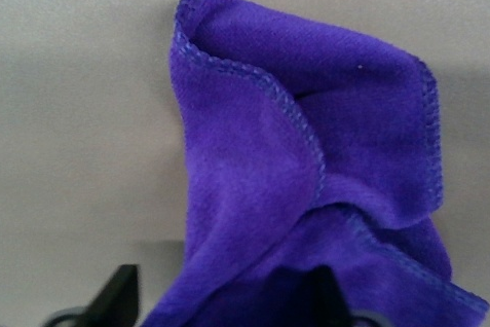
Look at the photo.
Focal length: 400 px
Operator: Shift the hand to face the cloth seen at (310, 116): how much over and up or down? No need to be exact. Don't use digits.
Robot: right: thirty millimetres, up: seventy millimetres
